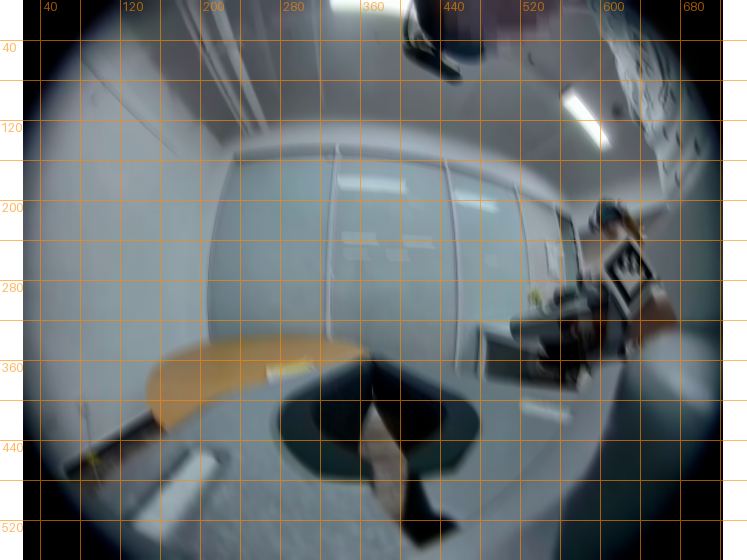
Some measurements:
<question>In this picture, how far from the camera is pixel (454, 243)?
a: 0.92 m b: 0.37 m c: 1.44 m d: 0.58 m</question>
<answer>c</answer>
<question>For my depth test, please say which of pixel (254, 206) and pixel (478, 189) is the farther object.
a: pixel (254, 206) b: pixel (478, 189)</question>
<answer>b</answer>
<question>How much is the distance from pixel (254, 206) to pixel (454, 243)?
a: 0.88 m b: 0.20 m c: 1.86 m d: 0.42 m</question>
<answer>c</answer>
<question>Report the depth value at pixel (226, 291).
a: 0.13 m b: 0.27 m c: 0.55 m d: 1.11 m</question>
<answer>d</answer>
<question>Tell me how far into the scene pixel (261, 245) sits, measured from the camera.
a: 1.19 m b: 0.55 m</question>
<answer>a</answer>
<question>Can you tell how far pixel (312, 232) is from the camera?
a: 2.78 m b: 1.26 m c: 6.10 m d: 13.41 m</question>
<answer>b</answer>
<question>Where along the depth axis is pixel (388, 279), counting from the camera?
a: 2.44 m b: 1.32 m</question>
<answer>b</answer>
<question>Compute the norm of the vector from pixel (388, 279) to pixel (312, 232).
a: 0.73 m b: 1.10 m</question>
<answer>a</answer>
